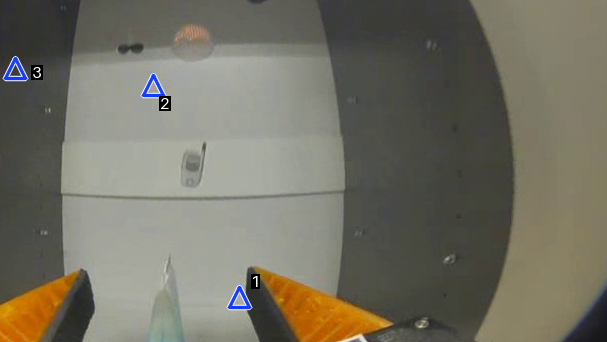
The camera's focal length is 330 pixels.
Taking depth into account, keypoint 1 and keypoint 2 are 33.4cm apart.
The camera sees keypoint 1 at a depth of 39.5cm.
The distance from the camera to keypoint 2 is 38.4cm.
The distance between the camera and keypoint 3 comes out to 23.3cm.
